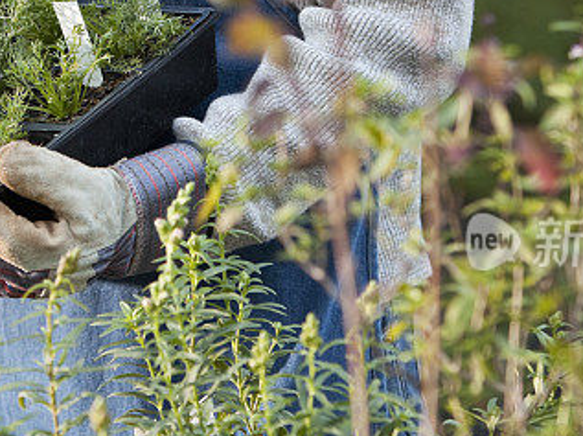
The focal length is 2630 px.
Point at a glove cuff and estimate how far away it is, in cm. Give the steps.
Location: (151, 203)
Edges: (118, 278), (179, 142)
Apparent size = √((179 - 118)² + (278 - 142)²) = 149 px
Physical size ≈ 11.7 cm
Depth = focal length × physical size / apparent size = 2630 × 11.7 / 149 = 206.5 cm
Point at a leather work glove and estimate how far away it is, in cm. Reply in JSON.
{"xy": [78, 219], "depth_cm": 198.9}
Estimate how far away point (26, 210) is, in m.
2.00
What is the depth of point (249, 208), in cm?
209.3
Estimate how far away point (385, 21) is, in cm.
210.0
